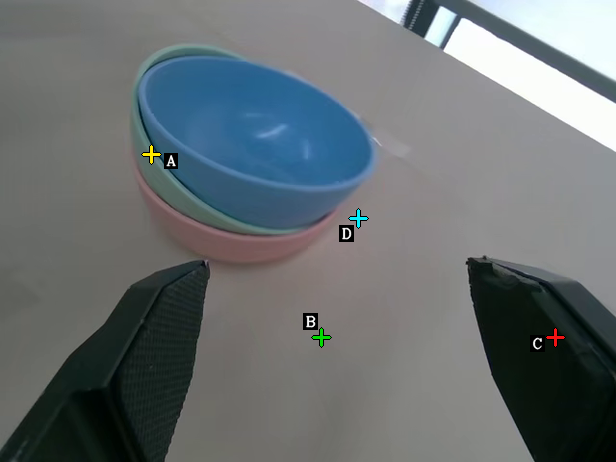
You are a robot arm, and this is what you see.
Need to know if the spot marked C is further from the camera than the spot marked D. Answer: No.
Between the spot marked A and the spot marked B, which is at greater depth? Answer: The spot marked B.
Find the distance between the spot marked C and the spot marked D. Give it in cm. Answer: 26.8 cm.
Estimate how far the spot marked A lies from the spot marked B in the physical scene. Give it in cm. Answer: 14.9 cm.
